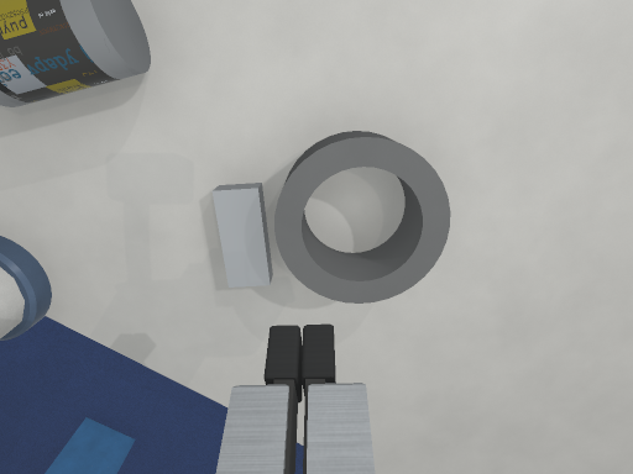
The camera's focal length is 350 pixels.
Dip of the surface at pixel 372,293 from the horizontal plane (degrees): 0
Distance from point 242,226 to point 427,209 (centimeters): 12.6
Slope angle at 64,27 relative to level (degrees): 9
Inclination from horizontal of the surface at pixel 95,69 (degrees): 58
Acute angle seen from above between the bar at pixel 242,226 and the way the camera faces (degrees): 4
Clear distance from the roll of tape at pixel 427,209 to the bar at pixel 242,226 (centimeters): 1.2
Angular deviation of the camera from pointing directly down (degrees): 21
